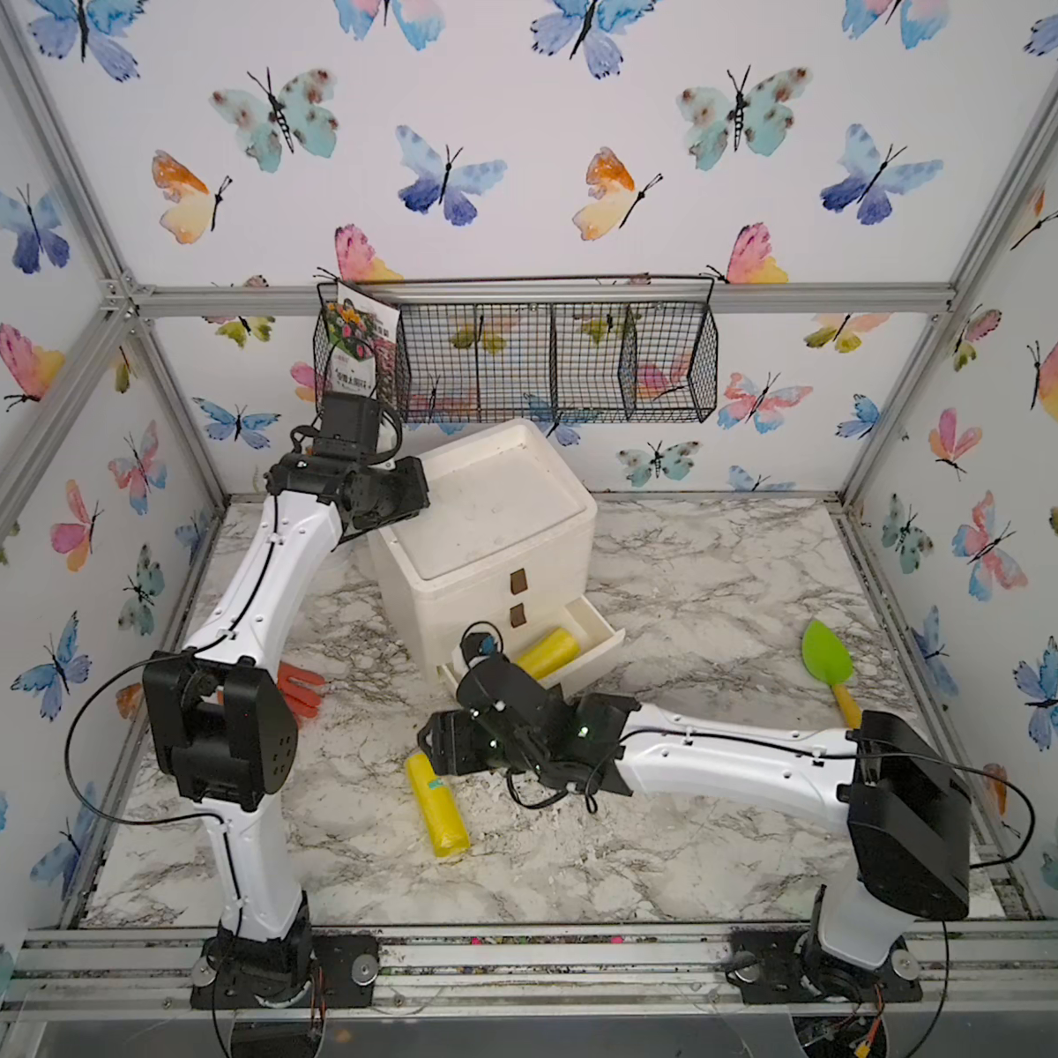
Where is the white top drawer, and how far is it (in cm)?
(517, 577), 85.5 cm
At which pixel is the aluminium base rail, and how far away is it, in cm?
(42, 975), 76.1 cm
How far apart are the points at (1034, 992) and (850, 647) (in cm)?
45.2
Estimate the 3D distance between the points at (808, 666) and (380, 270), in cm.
86.0
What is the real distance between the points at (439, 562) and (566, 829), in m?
0.382
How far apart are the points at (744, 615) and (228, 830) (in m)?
0.815
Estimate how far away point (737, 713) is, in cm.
96.2
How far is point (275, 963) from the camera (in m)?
0.651
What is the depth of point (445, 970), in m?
0.763
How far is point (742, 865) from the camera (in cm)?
82.8
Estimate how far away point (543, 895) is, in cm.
80.8
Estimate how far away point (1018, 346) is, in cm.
84.8
